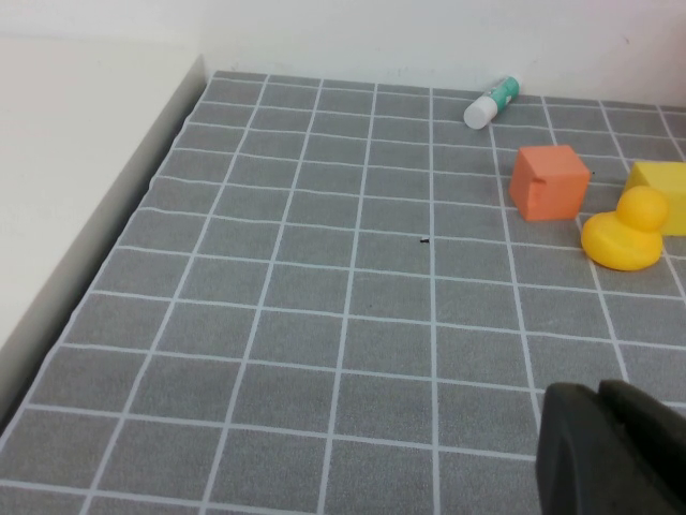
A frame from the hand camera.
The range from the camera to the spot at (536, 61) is 0.564 meters.
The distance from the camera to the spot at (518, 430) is 0.313 meters.
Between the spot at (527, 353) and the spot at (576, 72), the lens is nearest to the spot at (527, 353).
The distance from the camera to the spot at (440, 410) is 0.321 meters.
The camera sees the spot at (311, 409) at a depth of 0.320 meters.
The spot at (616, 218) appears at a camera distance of 0.402 meters.
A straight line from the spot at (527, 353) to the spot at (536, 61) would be 0.318 meters long.
